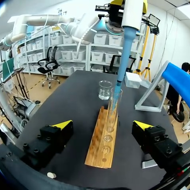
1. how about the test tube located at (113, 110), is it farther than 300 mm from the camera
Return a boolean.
False
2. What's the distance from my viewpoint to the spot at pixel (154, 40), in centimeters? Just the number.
120.3
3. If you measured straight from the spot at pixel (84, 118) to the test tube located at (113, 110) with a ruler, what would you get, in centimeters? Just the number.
20.4
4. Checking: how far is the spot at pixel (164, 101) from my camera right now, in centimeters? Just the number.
157.8
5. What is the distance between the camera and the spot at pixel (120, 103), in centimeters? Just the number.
41.3
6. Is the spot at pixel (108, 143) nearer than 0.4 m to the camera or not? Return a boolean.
True
